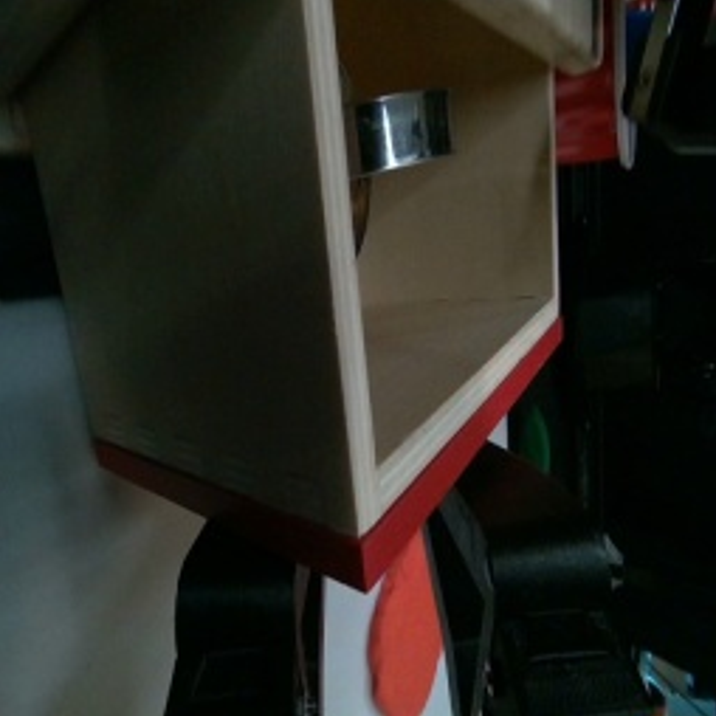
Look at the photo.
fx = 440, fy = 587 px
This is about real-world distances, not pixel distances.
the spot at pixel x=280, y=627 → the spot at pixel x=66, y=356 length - 7.0 cm
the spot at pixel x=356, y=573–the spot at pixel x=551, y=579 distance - 3.3 cm
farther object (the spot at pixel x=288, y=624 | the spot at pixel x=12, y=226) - the spot at pixel x=12, y=226
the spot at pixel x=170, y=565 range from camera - 12.0 cm
